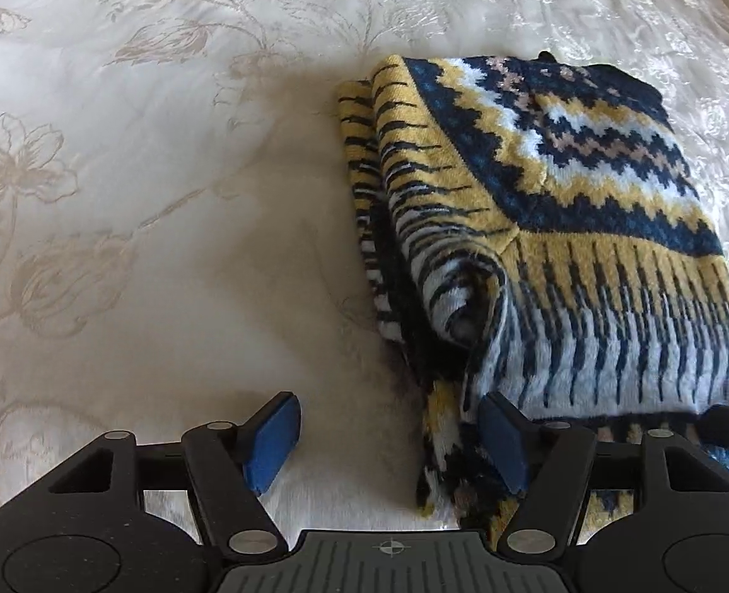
From this vantage point, how far off is point (697, 258)?
=> It's 0.209 metres away.
Depth of point (538, 490) from the viewer?
=> Approximately 0.072 metres.
depth of point (361, 347)
=> I'd say 0.181 metres.
Under 0.3 metres from the camera, point (542, 366)? True or false?
=> true
need distance point (361, 347) to point (44, 260)
=> roughly 0.137 metres
how much farther is point (719, 221) compared to point (418, 130)
=> Point (719, 221) is 0.088 metres farther back.
